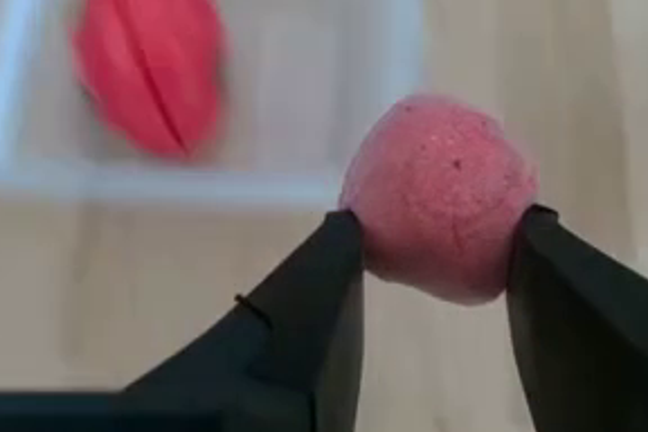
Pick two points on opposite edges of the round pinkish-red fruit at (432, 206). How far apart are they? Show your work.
True size ≈ 2.9 cm
Edge pixels: (407, 284), (466, 107)
Size in pixels = √((466 − 407)² + (284 − 107)²) = 187 px
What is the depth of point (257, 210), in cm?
24.7
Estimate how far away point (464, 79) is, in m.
0.275
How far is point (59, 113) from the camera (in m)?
0.250
